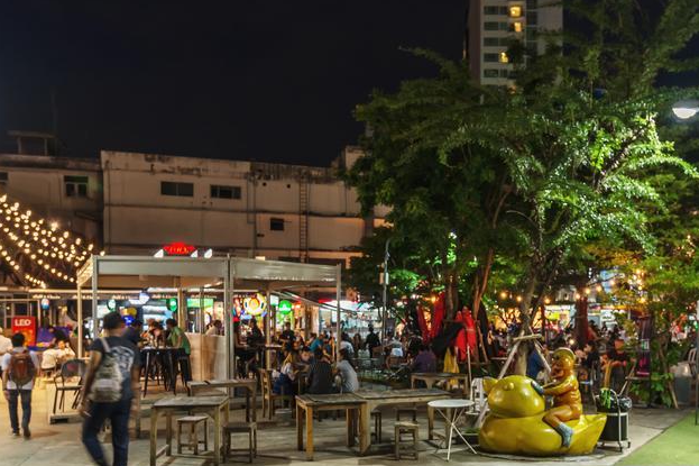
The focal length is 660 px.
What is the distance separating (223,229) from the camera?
1714 inches

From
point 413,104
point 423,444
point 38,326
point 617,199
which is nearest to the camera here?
point 423,444

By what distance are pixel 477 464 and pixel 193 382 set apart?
5600mm

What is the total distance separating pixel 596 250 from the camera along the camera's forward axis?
17214 millimetres

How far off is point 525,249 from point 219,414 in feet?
31.4

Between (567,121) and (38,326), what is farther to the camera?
(38,326)

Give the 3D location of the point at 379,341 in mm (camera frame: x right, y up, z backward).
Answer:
(1187, -4118, -24467)

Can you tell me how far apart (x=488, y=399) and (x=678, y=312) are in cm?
847

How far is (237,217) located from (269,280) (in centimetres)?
2977

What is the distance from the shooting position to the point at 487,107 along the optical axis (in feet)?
48.9

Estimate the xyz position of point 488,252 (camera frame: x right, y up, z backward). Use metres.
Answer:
(3.66, -0.52, -17.04)

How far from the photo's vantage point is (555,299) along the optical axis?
1472 inches

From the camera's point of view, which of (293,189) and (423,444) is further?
(293,189)

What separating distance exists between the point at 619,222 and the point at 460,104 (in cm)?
436

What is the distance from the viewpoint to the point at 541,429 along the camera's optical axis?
9072mm

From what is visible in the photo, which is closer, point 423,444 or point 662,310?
point 423,444

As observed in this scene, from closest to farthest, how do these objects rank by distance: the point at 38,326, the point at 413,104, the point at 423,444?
the point at 423,444 < the point at 413,104 < the point at 38,326

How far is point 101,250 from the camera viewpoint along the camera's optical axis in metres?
41.3

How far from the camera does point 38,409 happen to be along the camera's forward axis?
50.1ft

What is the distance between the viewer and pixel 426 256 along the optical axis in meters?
18.1

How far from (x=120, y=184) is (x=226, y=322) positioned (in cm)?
3095

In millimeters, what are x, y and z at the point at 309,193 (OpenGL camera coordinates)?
(-2507, 2411, -45092)

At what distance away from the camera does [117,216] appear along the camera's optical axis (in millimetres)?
41761
